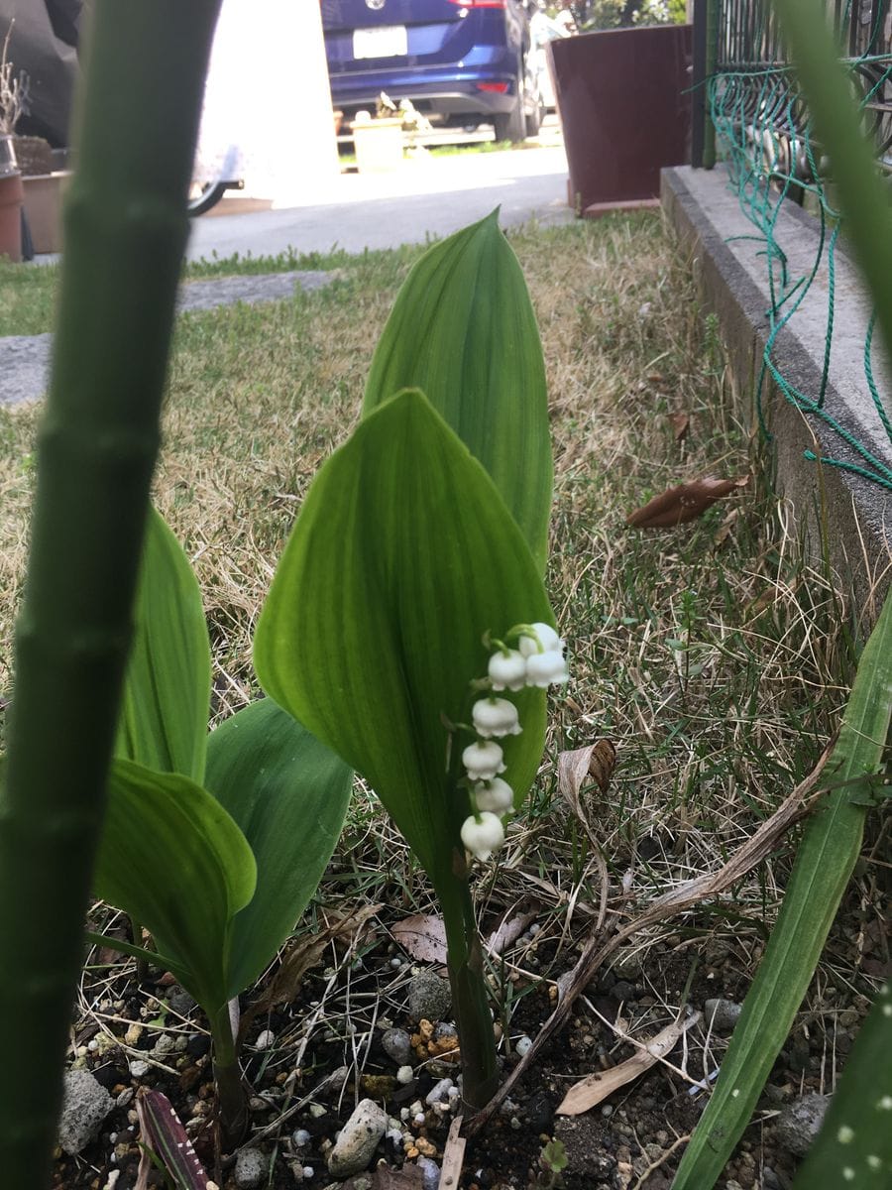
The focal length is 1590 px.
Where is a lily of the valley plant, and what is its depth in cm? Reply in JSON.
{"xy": [433, 587], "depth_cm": 37.5}
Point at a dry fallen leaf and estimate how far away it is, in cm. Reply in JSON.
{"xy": [303, 962], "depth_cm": 49.4}
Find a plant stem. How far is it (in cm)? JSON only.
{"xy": [468, 989], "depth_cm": 42.7}
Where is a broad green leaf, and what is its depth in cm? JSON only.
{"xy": [400, 617], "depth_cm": 38.2}
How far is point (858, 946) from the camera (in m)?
0.47
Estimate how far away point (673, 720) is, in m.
0.59
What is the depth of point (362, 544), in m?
0.37
